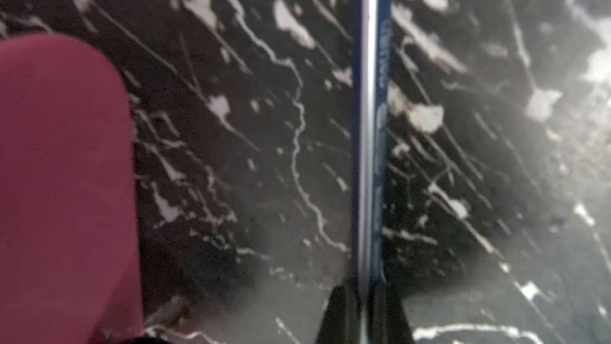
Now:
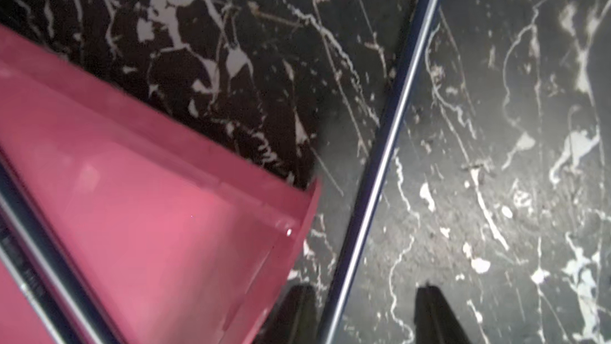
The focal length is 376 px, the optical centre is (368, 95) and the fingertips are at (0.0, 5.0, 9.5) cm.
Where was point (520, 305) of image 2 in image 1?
[524, 168]
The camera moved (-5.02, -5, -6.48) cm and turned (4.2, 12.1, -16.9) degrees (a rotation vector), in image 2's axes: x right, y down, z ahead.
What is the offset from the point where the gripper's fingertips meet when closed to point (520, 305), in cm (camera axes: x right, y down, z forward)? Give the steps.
Same point in image 1: (524, 168)
Lens distortion: small
Without the rotation = (524, 168) rotated by (-4.2, -12.1, 16.9) degrees = (410, 222)
Shift in x = 410 - 520 = -110 px
Pixels from centre = 410 - 368 = 42 px
Depth = (focal length × move right - pixels from centre × move ahead) / shift = (376 × (-5.02) - 42 × (-6.48)) / (-110) = (-1887.52 - (-272.16)) / (-110) = -1615.36 / (-110) = 14.7 cm
Right of the camera ≈ 6.0 cm
Down from the camera ≈ 7.7 cm
Offset = (right, down, depth) - fingertips = (6.0, 7.7, 14.7) - (0.0, 5.0, 9.5) = (6.0, 2.7, 5.2) cm
Would closing now pinch that exact spot? no
